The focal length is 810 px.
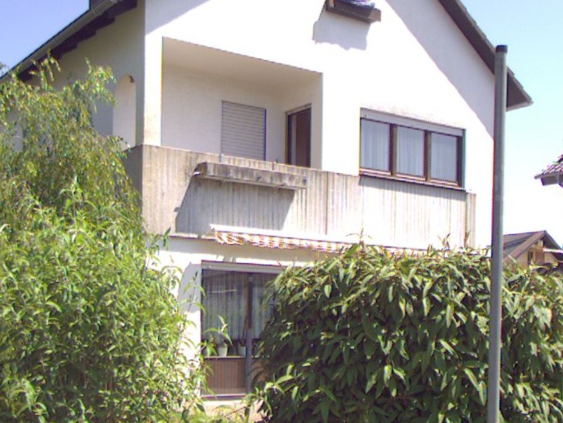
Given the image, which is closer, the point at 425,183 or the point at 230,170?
the point at 230,170

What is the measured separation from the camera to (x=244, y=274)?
12.9 metres

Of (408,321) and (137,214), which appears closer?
(408,321)

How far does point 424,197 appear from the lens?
15339 mm

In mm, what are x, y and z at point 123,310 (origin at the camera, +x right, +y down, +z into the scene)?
(-879, 518, 4394)

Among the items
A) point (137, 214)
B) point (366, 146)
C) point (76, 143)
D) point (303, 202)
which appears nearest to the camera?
point (76, 143)

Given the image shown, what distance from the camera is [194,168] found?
12.1 meters

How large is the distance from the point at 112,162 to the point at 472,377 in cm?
650

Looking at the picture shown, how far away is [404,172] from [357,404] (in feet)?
33.9

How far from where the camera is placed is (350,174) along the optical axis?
14.2m

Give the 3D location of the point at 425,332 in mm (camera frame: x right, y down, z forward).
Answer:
(886, 729, 5124)

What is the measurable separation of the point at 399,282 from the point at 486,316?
765mm

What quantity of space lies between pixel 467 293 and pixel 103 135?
251 inches

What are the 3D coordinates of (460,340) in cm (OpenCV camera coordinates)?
(110, 77, 511)

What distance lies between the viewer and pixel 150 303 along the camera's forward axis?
15.3 feet

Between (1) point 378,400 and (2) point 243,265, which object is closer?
(1) point 378,400

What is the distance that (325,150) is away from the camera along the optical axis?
1398 centimetres

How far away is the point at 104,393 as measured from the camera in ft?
14.2

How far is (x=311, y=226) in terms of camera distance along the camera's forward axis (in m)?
13.6

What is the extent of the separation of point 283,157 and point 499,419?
32.6 feet

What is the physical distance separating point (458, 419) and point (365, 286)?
975mm

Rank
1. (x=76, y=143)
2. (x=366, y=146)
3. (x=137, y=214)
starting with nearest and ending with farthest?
1. (x=76, y=143)
2. (x=137, y=214)
3. (x=366, y=146)

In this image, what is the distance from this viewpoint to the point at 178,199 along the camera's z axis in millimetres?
11996
